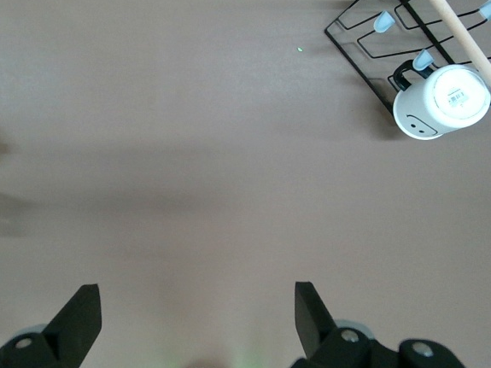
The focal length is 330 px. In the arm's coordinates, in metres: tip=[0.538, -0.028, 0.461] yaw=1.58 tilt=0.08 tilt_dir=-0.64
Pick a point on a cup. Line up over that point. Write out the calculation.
Cup: pixel (446, 102)
Going straight down, the gripper lands at: (223, 157)
Error right in the image ≈ 0.303 m
Error up in the image ≈ 0.094 m
Image right, in the arm's axes = (cos(yaw), sin(yaw)) = (cos(1.58), sin(1.58)) = (-0.009, 1.000)
Image up, in the arm's axes = (-sin(yaw), cos(yaw)) = (-1.000, -0.009)
Move = error right × image right + error up × image up = 0.303 × (-0.009, 1.000) + 0.094 × (-1.000, -0.009) = (-0.097, 0.302) m
Goal = tip + move = (0.538, -0.028) + (-0.097, 0.302) = (0.441, 0.274) m
Distance to move = √((-0.097)² + 0.302²) = 0.317 m
Lined up already (within 0.02 m)? 0.317 ≥ 0.02, so no
